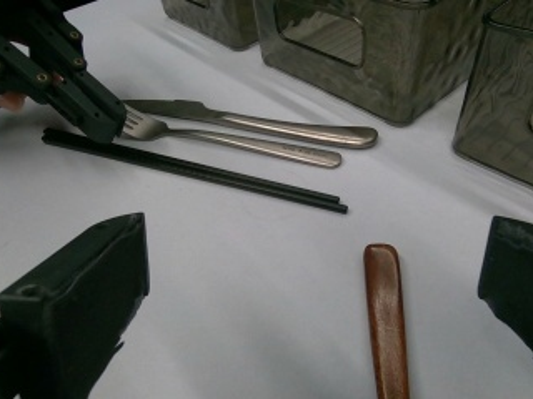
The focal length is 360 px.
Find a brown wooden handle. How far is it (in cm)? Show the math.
Position in the image: (388, 318)
Endpoints: (368, 323), (403, 319)
Span in pixels = √((403 − 368)² + (323 − 319)²) = 35 px
Real span ≈ 1.4 cm
Distance from the camera = focal length × real span ÷ span in pixels = 360 × 1.4 ÷ 35 = 14.4 cm
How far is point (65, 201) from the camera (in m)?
0.232
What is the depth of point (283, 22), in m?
0.269
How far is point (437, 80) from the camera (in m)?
0.227
